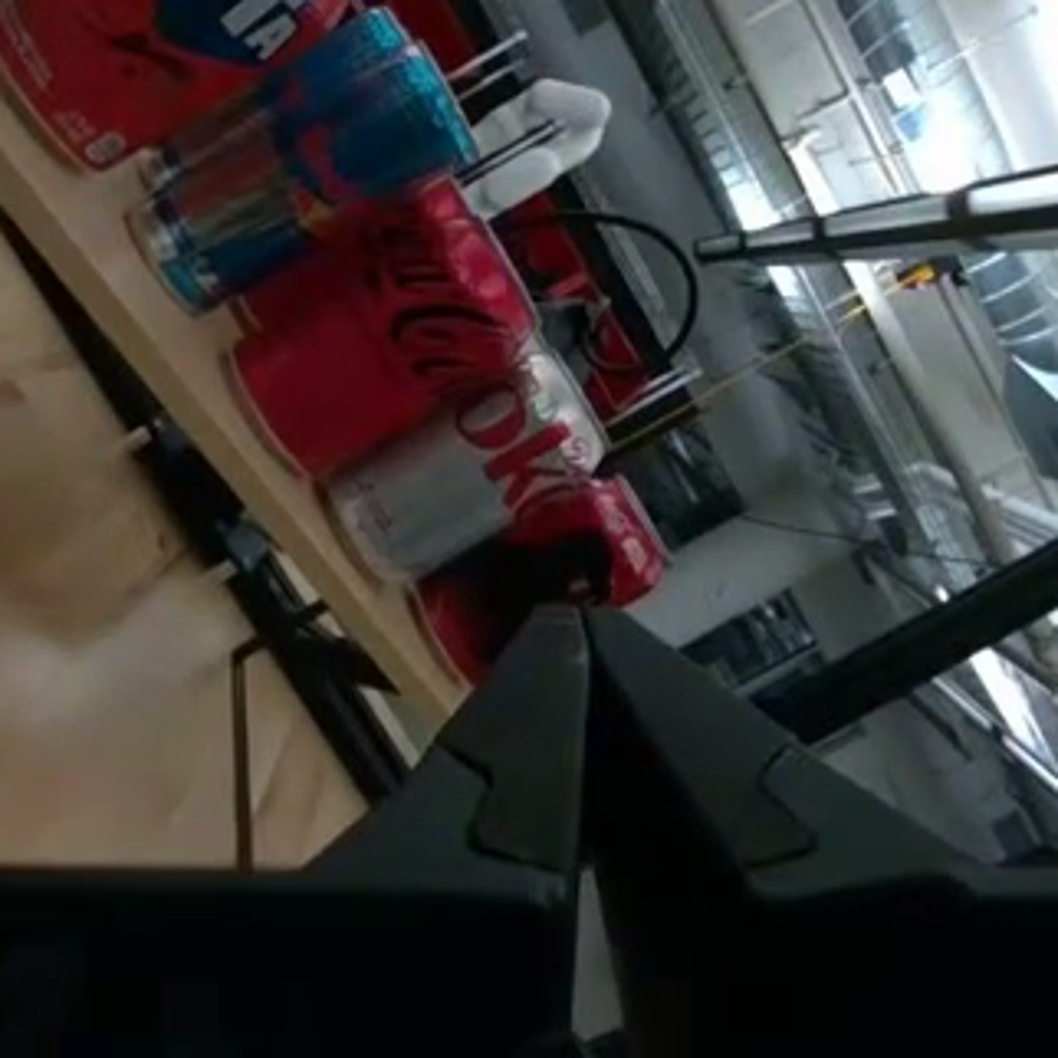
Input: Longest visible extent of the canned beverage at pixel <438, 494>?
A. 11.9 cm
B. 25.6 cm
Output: A.
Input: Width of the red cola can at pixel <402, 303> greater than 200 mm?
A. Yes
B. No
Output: B.
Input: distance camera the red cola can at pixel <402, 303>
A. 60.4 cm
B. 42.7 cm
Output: B.
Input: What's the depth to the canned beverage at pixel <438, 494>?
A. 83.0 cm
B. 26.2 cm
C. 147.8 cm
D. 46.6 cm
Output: D.
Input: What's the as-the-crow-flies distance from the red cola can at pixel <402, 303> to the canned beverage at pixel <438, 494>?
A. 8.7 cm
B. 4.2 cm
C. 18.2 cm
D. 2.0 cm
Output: A.
